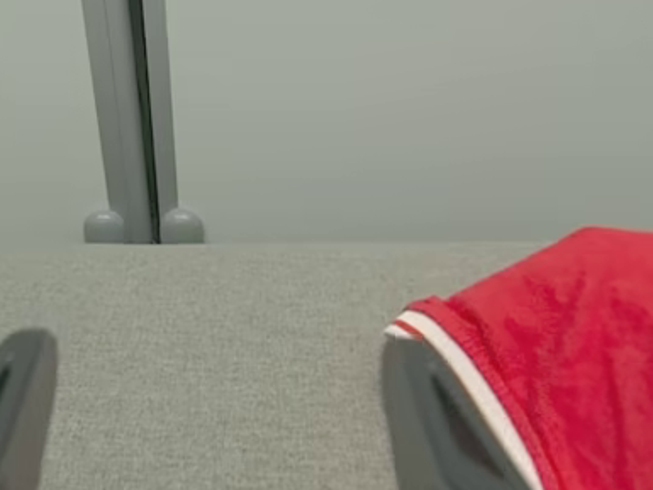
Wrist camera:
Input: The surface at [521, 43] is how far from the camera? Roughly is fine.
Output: around 0.69 m
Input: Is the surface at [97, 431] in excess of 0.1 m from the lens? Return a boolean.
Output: true
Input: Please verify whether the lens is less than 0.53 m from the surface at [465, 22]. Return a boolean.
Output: false
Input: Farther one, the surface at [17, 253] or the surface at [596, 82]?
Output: the surface at [596, 82]
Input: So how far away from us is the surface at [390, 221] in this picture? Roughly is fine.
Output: around 0.76 m
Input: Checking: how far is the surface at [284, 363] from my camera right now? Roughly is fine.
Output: around 0.35 m
